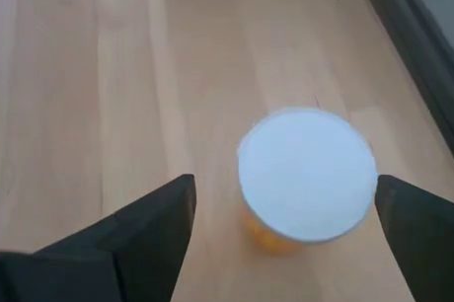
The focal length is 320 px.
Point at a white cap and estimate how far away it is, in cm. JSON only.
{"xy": [308, 171], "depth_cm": 10.3}
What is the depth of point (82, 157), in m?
0.167
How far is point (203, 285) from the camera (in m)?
0.146
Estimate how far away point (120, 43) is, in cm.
20.1
